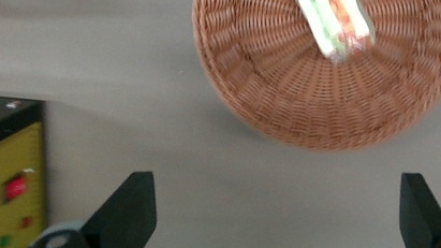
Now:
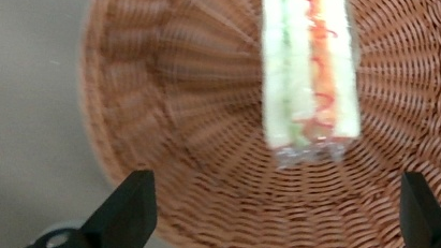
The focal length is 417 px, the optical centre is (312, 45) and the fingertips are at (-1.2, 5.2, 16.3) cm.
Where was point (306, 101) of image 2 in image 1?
[335, 24]
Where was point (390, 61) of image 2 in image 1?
out of view
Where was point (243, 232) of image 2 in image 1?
[335, 124]
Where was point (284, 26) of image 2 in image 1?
out of view
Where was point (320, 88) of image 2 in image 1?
[340, 14]
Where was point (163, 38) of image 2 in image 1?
[239, 29]
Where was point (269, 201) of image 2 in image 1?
[344, 102]
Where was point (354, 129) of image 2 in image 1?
[367, 28]
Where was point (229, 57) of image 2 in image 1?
[282, 25]
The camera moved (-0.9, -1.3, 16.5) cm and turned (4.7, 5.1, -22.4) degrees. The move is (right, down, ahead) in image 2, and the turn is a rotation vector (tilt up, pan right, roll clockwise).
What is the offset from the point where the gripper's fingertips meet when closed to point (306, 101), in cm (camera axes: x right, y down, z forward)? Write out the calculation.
Match in image 1: (335, 24)
Lens distortion: small
With the camera's turn undone = (335, 24) rotated by (-4.7, -5.1, 22.4) degrees = (298, 61)
Shift in y = 61 - 101 = -40 px
Pixels from centre = 61 - 45 = 16 px
Depth = (focal length * move down - pixels from centre * move ahead) / shift = (417 * (-1.3) - 16 * 16.5) / (-40) = (-542.1 - 264) / (-40) = -806.1 / (-40) = 20.2 cm
Right of the camera = (x - centre x) * depth / focal length = (306 - 312) * 20.2 / 417 = -0.3 cm
Down from the camera = (y - centre y) * depth / focal length = (101 - 45) * 20.2 / 417 = 2.7 cm
From the fingertips = (right, down, depth) - fingertips = (-0.3, 2.7, 20.2) - (-1.2, 5.2, 16.3) = (0.9, -2.5, 3.9) cm
If I closed now, would that point be between the fingertips? no
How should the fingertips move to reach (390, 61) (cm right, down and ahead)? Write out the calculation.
Match in image 1: out of view, so can't triangulate
Depth ≈ 31.7 cm
Right of the camera = (x - centre x) * depth / focal length = (390 - 312) * 31.7 / 417 = 5.9 cm
Down from the camera = (y - centre y) * depth / focal length = (61 - 45) * 31.7 / 417 = 1.2 cm
From the fingertips = (right, down, depth) - fingertips = (5.9, 1.2, 31.7) - (-1.2, 5.2, 16.3) = (7.1, -4.0, 15.4) cm
If I closed now, would that point be between the fingertips? no
